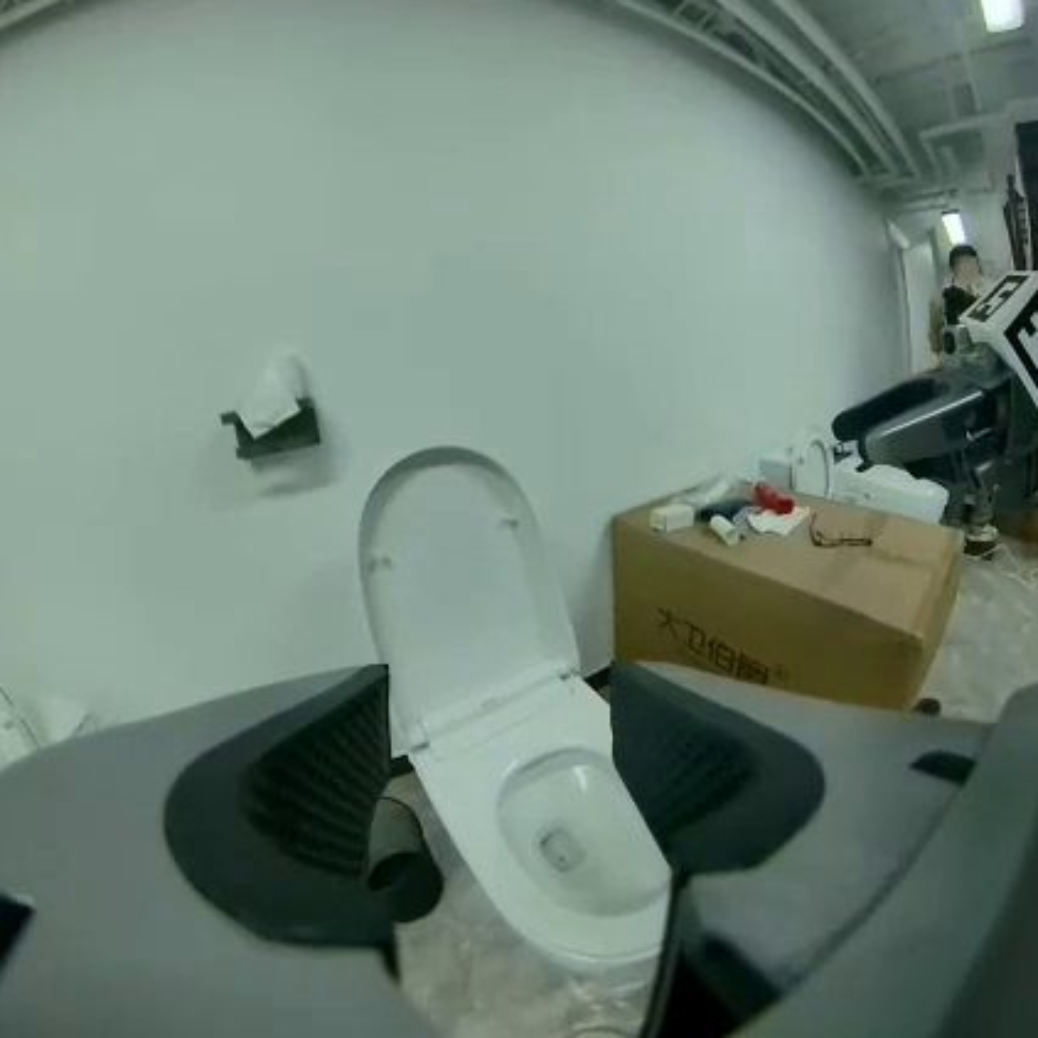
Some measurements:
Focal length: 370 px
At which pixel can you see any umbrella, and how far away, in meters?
I don't see the umbrella anywhere in the frame.
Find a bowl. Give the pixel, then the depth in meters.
(559,830), 0.643 m
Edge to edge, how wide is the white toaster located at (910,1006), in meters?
I can't find the white toaster in this picture.
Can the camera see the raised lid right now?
yes
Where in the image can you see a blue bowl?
This image doesn't seem to have a blue bowl in it.
